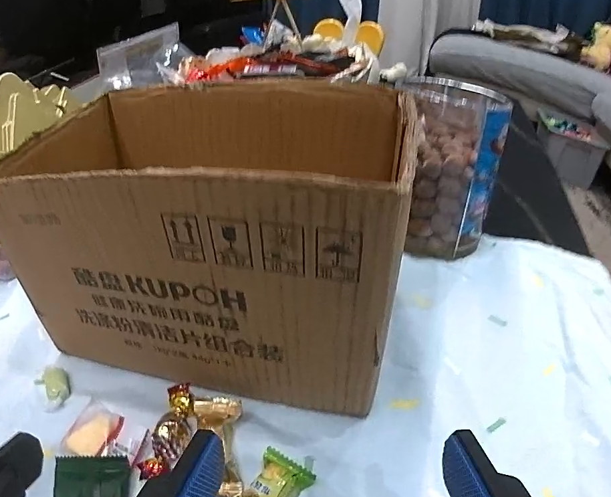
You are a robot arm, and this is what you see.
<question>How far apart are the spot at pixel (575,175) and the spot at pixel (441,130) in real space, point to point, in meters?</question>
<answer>1.452 meters</answer>
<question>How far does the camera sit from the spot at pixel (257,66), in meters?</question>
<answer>0.468 meters</answer>
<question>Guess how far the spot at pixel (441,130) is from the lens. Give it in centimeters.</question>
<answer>28.7 centimeters</answer>
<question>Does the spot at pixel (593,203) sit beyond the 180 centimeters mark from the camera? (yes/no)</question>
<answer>No</answer>
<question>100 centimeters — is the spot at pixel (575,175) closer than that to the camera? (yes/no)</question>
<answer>No</answer>
